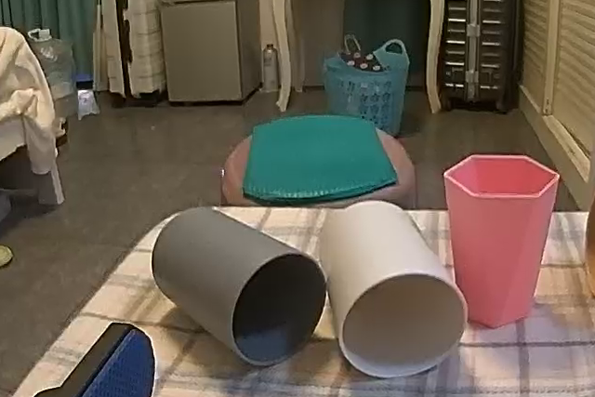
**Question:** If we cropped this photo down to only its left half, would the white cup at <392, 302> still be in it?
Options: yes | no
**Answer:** no

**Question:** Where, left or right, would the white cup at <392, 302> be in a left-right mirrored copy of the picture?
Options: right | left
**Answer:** left

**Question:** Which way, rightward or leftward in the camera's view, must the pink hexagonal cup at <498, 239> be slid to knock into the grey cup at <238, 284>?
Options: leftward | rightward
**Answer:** leftward

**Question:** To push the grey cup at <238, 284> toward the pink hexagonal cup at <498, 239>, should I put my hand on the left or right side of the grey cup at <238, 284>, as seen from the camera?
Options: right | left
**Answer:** left

